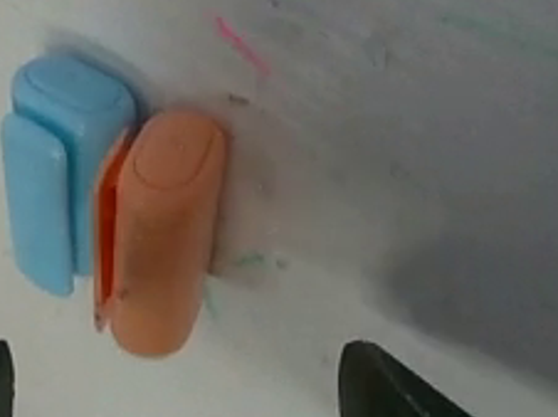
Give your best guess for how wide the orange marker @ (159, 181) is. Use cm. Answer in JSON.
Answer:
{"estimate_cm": 1.9}
